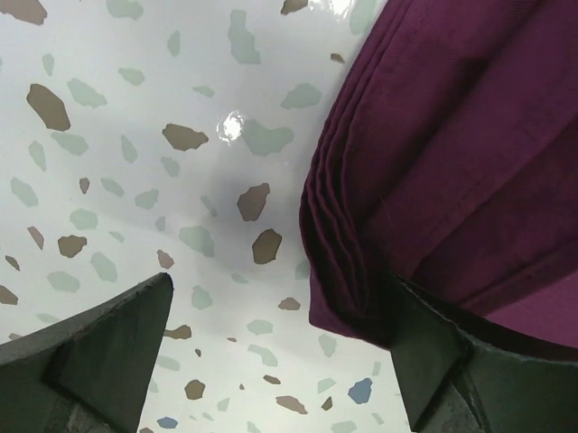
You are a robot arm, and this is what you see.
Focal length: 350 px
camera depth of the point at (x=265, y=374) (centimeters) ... 20.2
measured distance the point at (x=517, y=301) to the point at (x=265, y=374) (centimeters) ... 13.6
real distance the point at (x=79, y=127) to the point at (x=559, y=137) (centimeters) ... 18.8
